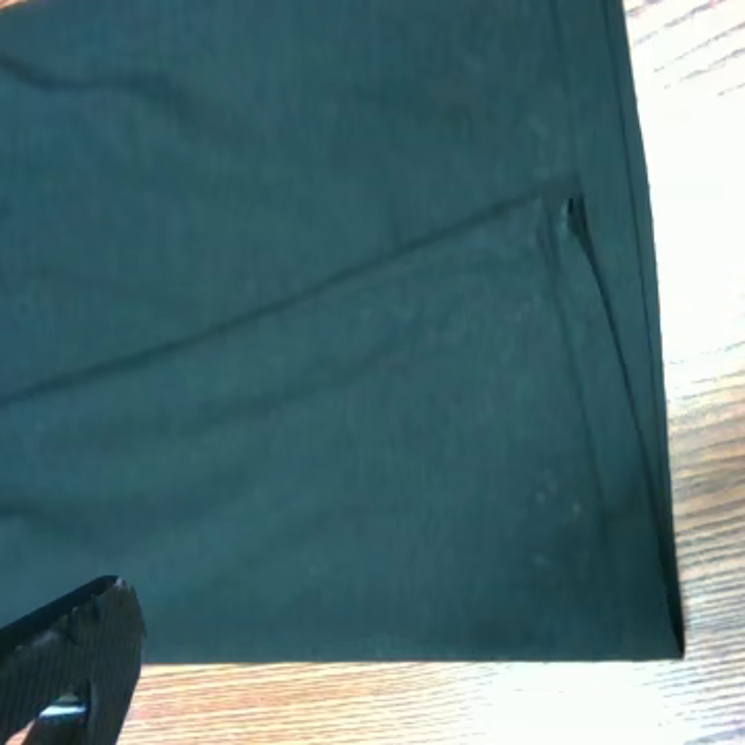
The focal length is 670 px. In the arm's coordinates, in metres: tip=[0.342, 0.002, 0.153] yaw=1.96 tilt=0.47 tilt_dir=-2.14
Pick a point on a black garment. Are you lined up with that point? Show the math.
Black garment: pixel (226, 282)
Going straight down, the gripper lands at: (577, 442)
Offset right in the picture: about -0.153 m
Offset up in the picture: about 0.062 m
Picture right, in the arm's axes = (cos(yaw), sin(yaw)) = (cos(1.96), sin(1.96)) = (-0.379, 0.925)
Picture up, in the arm's axes = (-sin(yaw), cos(yaw)) = (-0.925, -0.379)
Move = offset right * picture right + offset up * picture up = -0.153 * (-0.379, 0.925) + 0.062 * (-0.925, -0.379) = (0.001, -0.165) m
Target = tip + move = (0.342, 0.002) + (0.001, -0.165) = (0.343, -0.163) m
Length of the move = sqrt(0.001^2 + (-0.165)^2) = 0.165 m
Lined up (within 0.02 m)? 0.165 >= 0.02, so no
